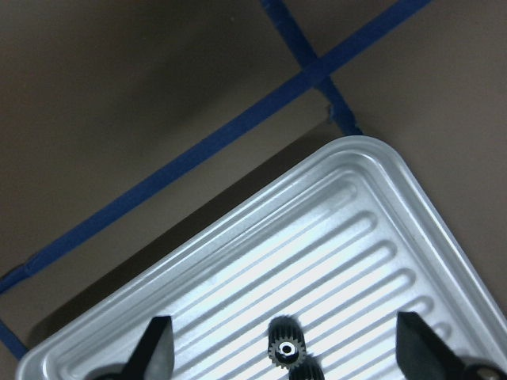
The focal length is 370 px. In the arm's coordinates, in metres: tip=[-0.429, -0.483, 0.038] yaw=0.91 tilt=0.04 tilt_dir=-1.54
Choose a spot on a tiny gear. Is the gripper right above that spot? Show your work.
Tiny gear: pixel (286, 346)
Where the gripper would land: (278, 275)
Gap right in the image ≈ 0.004 m
Gap up in the image ≈ -0.041 m
Image right, in the arm's axes = (cos(yaw), sin(yaw)) = (cos(0.91), sin(0.91)) = (0.614, 0.790)
Image up, in the arm's axes = (-sin(yaw), cos(yaw)) = (-0.790, 0.614)
Move = gap right · image right + gap up · image up = 0.004 · (0.614, 0.790) + (-0.041) · (-0.790, 0.614) = (0.035, -0.022) m
New position = tip + move = (-0.429, -0.483) + (0.035, -0.022) = (-0.394, -0.505) m
Length of the move = √(0.035² + (-0.022)²) = 0.041 m
Lined up (within 0.02 m)? 0.041 ≥ 0.02, so no
